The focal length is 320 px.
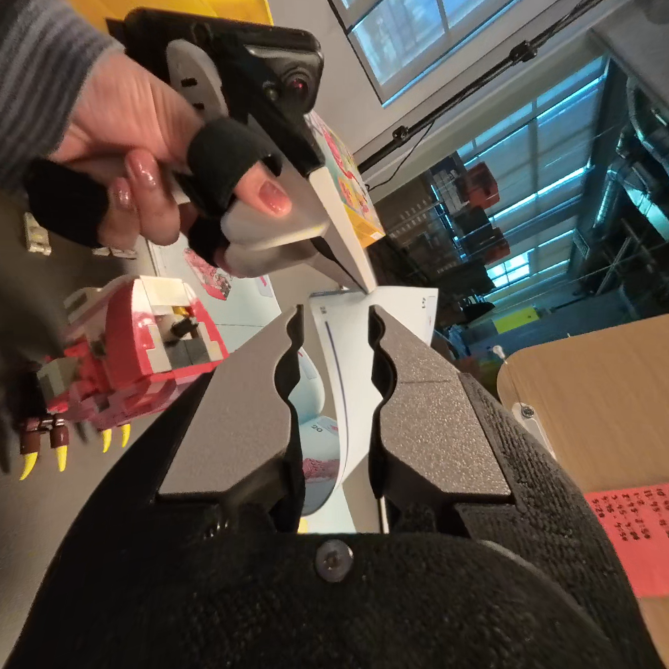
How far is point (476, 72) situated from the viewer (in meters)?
2.90

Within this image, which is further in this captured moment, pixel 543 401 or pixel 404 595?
pixel 543 401

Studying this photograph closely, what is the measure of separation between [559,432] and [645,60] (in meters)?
3.58

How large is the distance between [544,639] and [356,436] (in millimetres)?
131

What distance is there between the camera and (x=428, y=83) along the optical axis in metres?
3.03

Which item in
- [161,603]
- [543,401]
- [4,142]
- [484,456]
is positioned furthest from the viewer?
[543,401]

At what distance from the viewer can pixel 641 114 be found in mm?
2930

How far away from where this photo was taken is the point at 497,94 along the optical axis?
9.803 feet

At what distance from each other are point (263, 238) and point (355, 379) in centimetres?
8.2

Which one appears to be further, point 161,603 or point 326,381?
point 326,381

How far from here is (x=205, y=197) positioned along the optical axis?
5.77 inches

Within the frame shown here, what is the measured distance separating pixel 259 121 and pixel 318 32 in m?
3.20

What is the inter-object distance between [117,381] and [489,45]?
4.01 meters

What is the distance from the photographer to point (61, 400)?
0.12m

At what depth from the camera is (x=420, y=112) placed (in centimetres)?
315.2

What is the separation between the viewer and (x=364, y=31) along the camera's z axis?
2592 mm

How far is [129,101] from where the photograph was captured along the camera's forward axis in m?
0.13

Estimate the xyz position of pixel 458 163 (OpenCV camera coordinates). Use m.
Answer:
(1.334, -1.840, 3.470)

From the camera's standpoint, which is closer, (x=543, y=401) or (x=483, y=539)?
(x=483, y=539)

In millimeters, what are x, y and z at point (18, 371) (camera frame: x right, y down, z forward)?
(-137, 16, 141)

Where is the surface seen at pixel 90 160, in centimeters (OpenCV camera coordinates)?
(-10.6, -7.5, 14.2)

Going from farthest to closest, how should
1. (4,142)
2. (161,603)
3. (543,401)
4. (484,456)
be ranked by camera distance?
(543,401) > (4,142) > (484,456) > (161,603)

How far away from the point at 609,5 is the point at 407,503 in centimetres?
397.7
